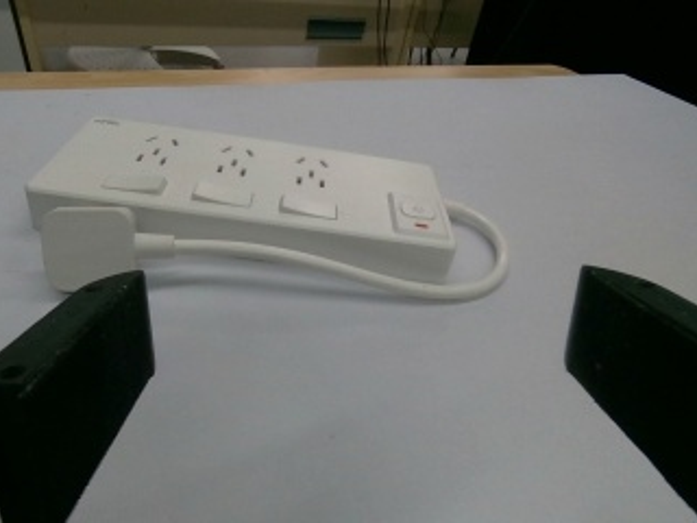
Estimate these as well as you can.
How far do you reckon the power strip near (251,197) is from the surface at (502,127) in cm?
The 3D distance between the power strip near (251,197) and the surface at (502,127) comes to 29.8 cm.
does the surface at (600,319) sit closer to the lens than the surface at (218,227) does
True or false?
True
Compare the depth of the surface at (369,27) and the power strip near (251,197). Which is farther?
Comparing the power strip near (251,197) and the surface at (369,27), the more distant object is the surface at (369,27).
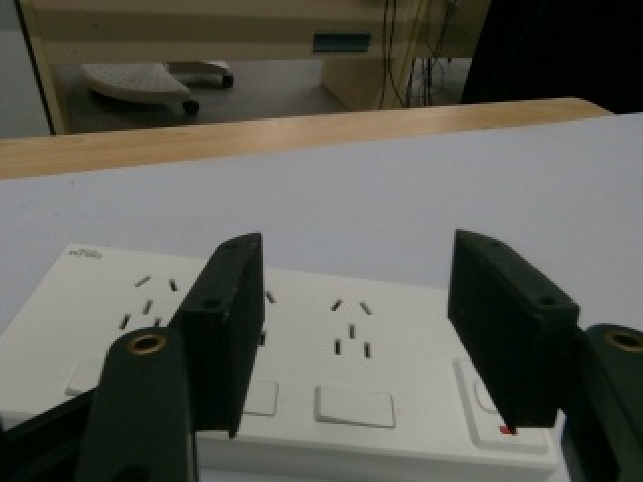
How far do you reckon the strip near (330,340) is from the surface at (266,29) in cm?
The 3D distance between the strip near (330,340) and the surface at (266,29) comes to 134.9 cm.
does the surface at (447,133) sit closer to the lens than the surface at (302,358) does
True or false?
False
Compare the depth of the surface at (527,292) and the strip near (330,340). Which is farther?
Comparing the strip near (330,340) and the surface at (527,292), the more distant object is the strip near (330,340).
